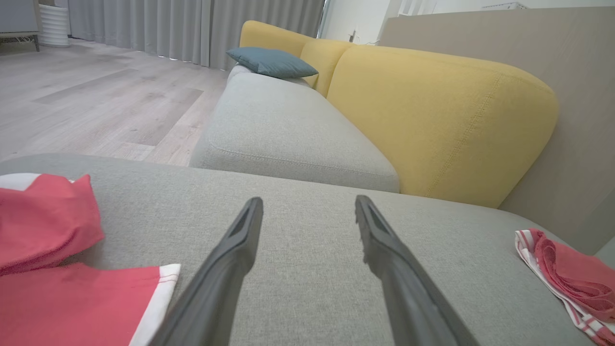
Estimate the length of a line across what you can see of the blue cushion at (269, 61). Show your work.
Physical size: about 65.1 cm
Edges: (226, 52), (317, 72)
Apparent size = sqrt((317 - 226)^2 + (72 - 52)^2) = 93 px
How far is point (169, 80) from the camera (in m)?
2.105
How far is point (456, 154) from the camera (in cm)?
58.7
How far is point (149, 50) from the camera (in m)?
2.959
